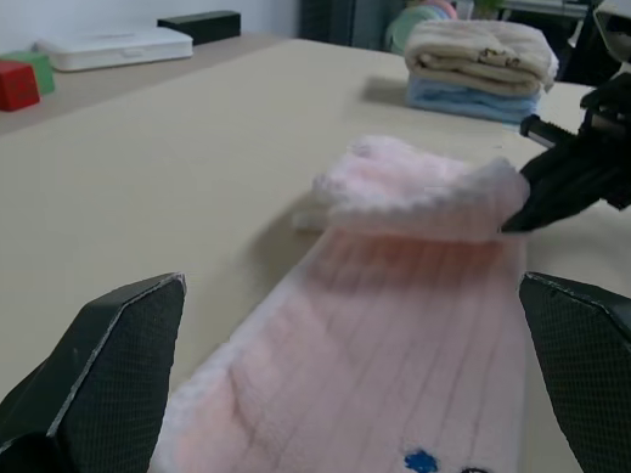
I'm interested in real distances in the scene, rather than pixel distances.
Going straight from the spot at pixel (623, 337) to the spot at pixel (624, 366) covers 4 mm.
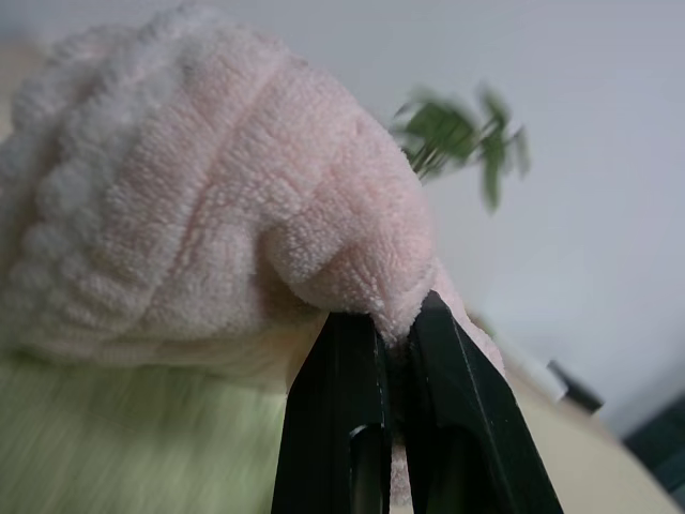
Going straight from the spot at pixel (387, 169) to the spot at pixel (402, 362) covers 33 mm.
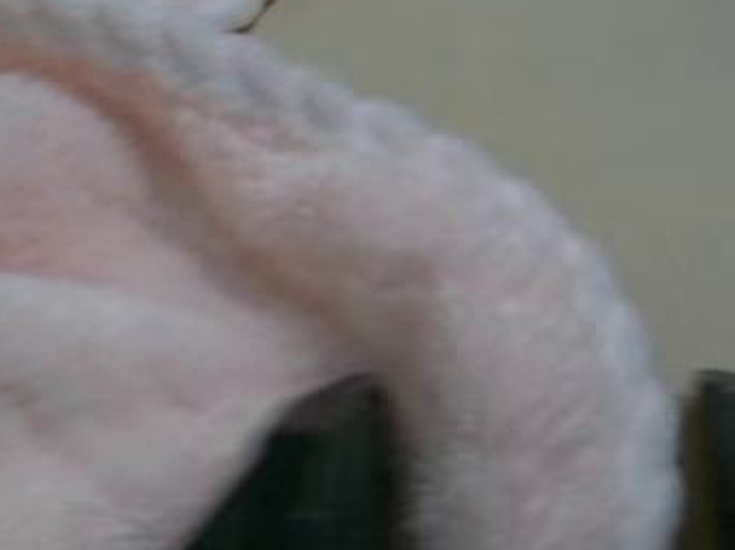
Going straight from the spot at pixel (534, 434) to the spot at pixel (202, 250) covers 53 mm.
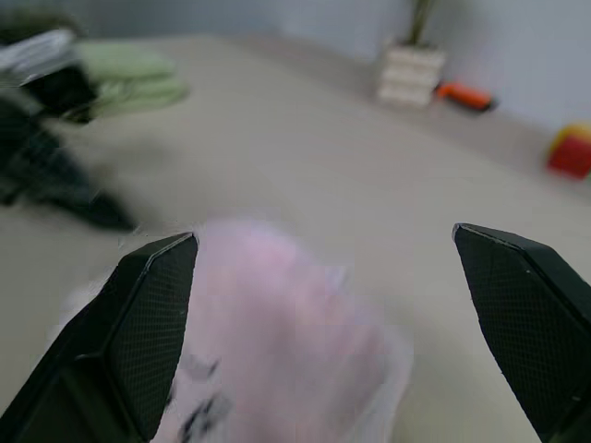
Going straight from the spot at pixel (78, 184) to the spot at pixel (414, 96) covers 469 mm.
